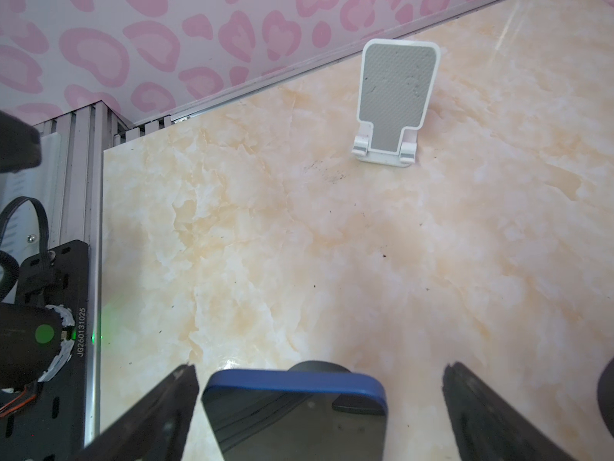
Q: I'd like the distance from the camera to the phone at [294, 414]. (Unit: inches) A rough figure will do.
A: 4 inches
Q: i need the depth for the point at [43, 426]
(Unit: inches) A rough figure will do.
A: 9 inches
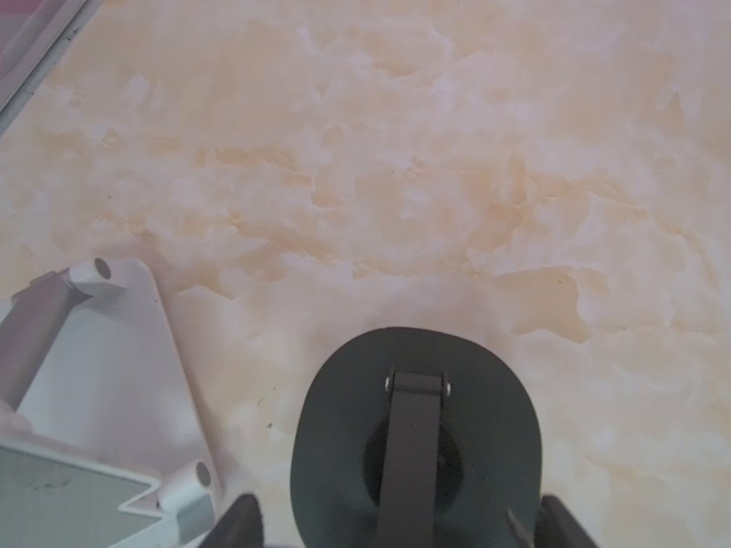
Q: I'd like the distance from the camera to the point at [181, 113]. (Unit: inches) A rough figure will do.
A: 9 inches
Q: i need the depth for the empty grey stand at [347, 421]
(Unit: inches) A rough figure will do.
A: 6 inches
